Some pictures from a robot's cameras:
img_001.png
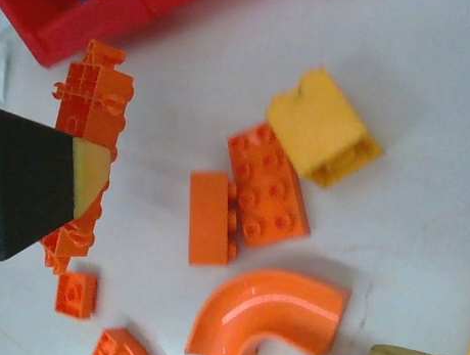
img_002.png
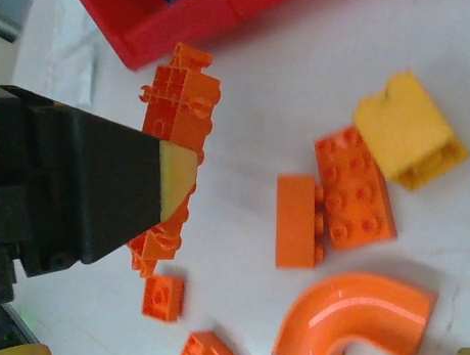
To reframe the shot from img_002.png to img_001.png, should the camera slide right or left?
right
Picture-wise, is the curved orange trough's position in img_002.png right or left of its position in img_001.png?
right
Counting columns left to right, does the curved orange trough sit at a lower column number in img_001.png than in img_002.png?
yes
